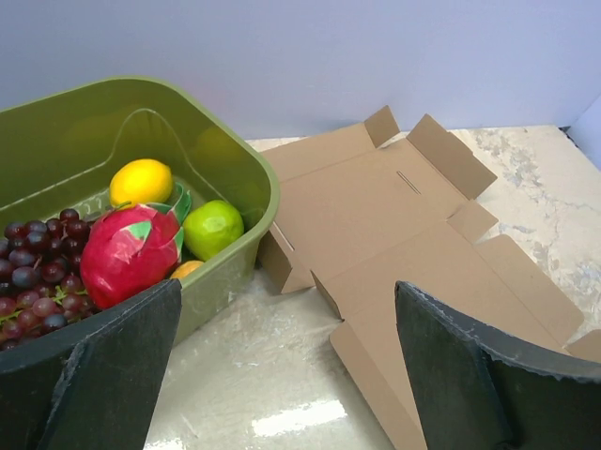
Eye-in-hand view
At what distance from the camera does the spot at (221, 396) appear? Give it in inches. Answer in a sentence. The spot at (221, 396) sits about 15.5 inches away.
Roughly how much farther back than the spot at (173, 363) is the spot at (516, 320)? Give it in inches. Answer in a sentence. That's about 4.0 inches.
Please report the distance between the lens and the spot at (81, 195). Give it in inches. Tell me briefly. Estimated at 18.5 inches.
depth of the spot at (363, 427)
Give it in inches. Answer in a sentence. The depth is 15.6 inches.
